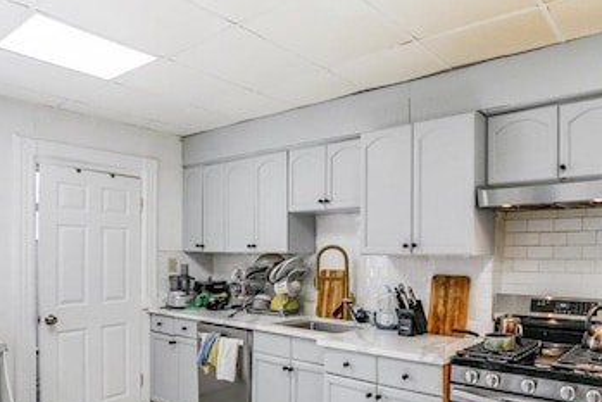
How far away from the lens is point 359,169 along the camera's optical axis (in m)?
3.32

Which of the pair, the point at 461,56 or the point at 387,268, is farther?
the point at 387,268

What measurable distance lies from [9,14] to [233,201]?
2092 millimetres

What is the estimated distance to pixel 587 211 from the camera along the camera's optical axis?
247 centimetres

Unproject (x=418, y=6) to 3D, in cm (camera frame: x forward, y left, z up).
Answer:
(218, -54, 87)

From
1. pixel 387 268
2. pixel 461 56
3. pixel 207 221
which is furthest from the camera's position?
pixel 207 221

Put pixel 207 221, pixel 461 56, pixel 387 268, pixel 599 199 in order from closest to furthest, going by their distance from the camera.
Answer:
pixel 599 199 < pixel 461 56 < pixel 387 268 < pixel 207 221

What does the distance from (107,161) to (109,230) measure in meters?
0.58

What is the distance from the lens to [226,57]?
9.62 feet

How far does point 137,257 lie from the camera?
4.53m

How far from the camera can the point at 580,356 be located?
2.07 metres

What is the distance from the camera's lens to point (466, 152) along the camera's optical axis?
2637 mm

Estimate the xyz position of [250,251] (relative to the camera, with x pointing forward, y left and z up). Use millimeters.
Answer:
(4122, 388, -435)

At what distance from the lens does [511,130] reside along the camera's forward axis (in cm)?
259

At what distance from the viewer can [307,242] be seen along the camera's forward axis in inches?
155

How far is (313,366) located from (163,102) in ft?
7.32

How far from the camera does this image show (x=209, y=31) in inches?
103

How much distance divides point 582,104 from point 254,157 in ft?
8.61

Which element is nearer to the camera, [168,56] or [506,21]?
[506,21]

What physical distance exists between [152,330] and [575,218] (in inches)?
143

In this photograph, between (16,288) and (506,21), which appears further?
(16,288)

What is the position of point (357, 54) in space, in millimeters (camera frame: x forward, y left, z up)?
(2757, -342, 817)

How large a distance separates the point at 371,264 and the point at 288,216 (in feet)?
2.56
